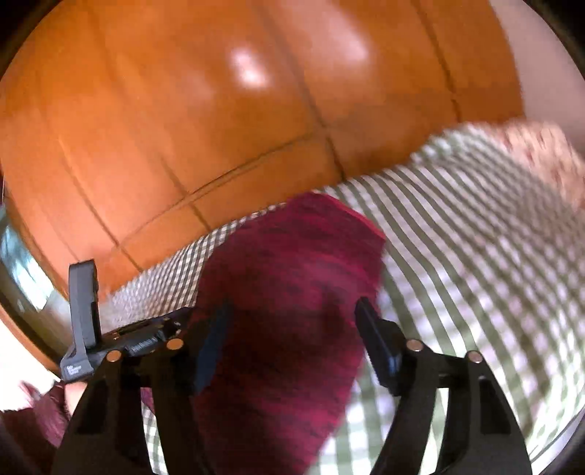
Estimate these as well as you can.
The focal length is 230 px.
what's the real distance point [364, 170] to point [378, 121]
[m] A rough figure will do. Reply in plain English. The distance from point [364, 170] to point [378, 121] is 0.13 m.
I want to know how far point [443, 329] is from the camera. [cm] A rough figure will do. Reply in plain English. From where the picture was taken, point [443, 329] is about 14 cm away.
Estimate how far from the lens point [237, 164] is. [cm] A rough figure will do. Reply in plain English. Measured from the camera, point [237, 164] is 52 cm away.
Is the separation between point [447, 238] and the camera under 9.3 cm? No.
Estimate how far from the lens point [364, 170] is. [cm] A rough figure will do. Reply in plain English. The distance between the lens and point [364, 170] is 52 cm.
